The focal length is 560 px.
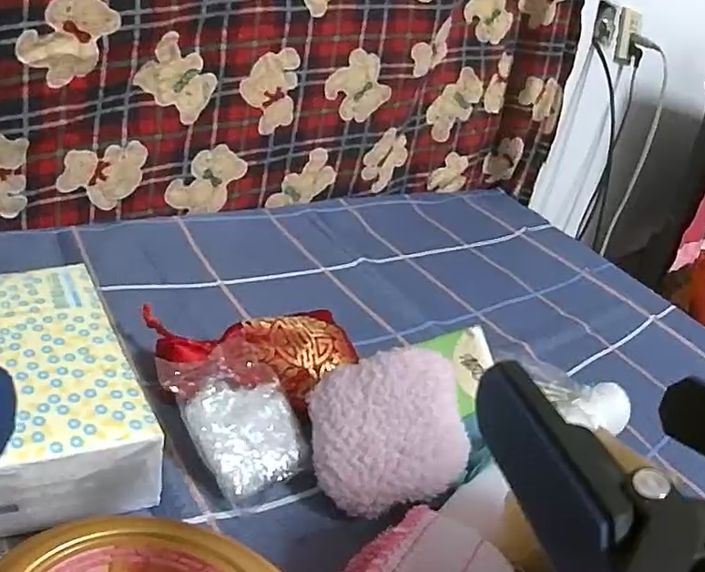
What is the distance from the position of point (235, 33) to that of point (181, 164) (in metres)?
0.122

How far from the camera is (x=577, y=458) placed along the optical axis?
0.084 m

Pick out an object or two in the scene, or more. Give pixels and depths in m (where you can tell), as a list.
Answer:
- red pouch (288, 351): 0.294 m
- dotted tissue box (33, 387): 0.191 m
- clear bag (242, 428)
- puff (388, 433): 0.246 m

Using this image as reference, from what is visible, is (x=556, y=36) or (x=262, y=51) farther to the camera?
(x=556, y=36)

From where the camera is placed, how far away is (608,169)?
777mm

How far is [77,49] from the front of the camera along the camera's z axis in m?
0.330

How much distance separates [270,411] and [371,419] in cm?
4.9

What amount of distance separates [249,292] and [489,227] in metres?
0.325

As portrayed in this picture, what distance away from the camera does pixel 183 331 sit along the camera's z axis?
33.4cm

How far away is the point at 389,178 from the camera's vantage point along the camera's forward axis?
610 mm

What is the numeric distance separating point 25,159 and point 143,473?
0.279 m

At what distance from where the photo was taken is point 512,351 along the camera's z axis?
40.5 centimetres

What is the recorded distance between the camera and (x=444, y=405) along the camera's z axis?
253 mm

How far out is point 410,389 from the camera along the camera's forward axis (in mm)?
253

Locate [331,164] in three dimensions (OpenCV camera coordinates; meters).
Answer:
(-0.020, -0.122, 0.551)

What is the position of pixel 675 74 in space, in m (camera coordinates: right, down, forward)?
(0.689, -0.394, 0.950)

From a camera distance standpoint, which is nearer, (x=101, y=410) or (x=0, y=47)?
(x=101, y=410)

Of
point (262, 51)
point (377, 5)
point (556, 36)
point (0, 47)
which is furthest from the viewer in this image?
point (556, 36)
